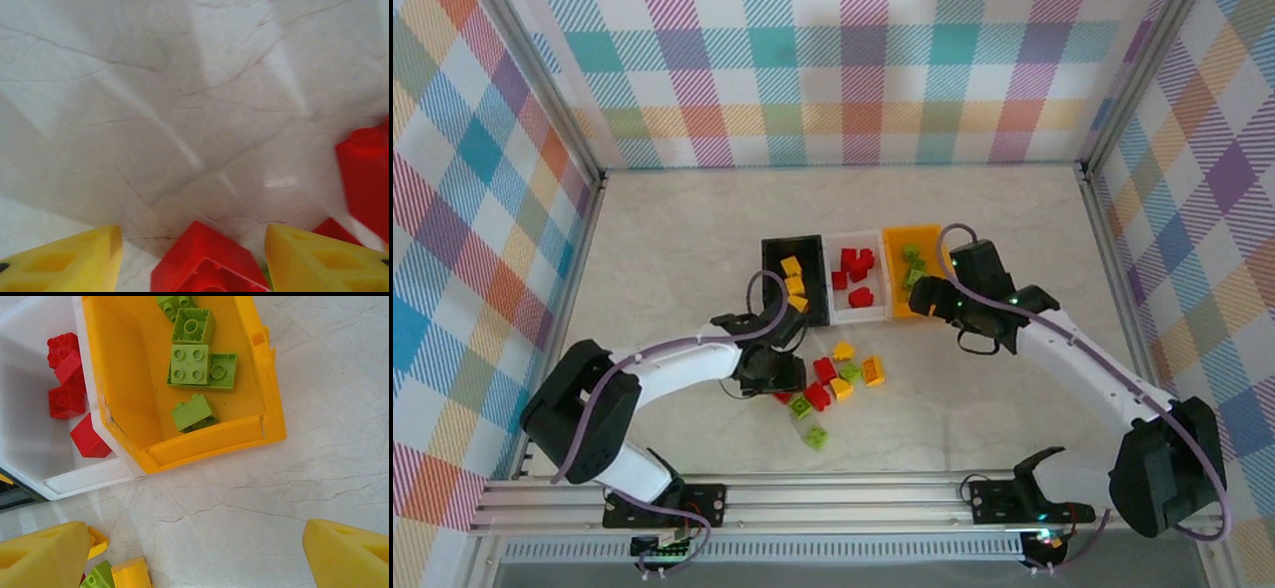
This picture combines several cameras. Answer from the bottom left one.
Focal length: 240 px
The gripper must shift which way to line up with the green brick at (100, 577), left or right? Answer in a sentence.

Horizontally, the green brick at (100, 577) is offset from the gripper to the left.

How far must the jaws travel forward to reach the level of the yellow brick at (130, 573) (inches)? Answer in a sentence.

The approach-axis offset between the TCP and the yellow brick at (130, 573) is 2.8 in.

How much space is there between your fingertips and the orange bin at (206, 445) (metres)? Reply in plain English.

Straight-line range from the fingertips to the orange bin at (206, 445): 0.098 m.

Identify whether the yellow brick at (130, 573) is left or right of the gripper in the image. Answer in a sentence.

To line up with the yellow brick at (130, 573), the gripper must shift left.

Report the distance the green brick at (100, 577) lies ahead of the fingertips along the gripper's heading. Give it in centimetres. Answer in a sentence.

Ignoring sideways offset, the green brick at (100, 577) is ahead of the fingertips along the gripper's axis by 8.5 cm.

